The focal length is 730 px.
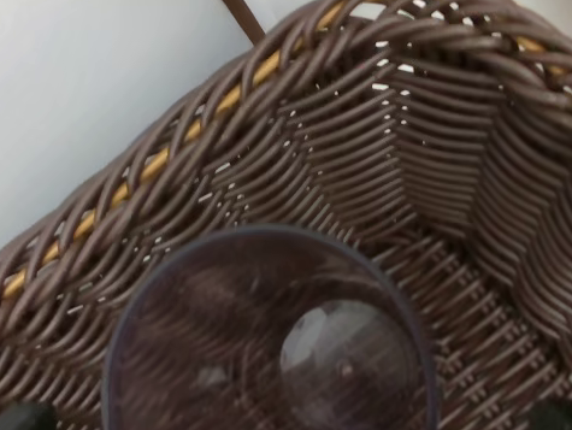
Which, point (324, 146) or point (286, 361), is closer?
point (324, 146)

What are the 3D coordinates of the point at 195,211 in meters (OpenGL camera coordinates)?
(-0.023, 0.001, -0.190)

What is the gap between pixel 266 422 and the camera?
243 millimetres

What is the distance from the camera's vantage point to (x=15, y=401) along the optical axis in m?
0.201

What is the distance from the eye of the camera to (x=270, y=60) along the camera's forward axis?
0.575 feet

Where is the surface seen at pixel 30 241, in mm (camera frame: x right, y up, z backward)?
(-63, -7, -180)

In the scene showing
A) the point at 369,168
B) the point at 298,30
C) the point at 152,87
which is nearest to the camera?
the point at 298,30

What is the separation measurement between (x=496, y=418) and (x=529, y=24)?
0.402 feet

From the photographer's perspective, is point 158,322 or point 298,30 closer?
point 298,30

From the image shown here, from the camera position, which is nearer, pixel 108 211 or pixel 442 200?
pixel 108 211

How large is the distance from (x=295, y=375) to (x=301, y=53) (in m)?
0.115

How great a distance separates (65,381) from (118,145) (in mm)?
95

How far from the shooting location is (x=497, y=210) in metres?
0.210

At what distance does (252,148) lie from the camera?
18.5cm

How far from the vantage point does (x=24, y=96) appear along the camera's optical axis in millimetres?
248

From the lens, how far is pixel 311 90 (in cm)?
18.0

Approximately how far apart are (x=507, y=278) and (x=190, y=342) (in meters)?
0.100

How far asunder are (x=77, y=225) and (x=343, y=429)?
0.114 meters

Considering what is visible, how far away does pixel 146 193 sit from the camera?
175 mm

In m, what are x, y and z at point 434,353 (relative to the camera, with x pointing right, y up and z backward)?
(0.047, -0.044, -0.236)

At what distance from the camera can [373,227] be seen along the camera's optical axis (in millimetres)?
234

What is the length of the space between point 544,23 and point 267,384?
0.142 metres

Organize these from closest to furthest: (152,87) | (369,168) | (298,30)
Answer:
(298,30), (369,168), (152,87)
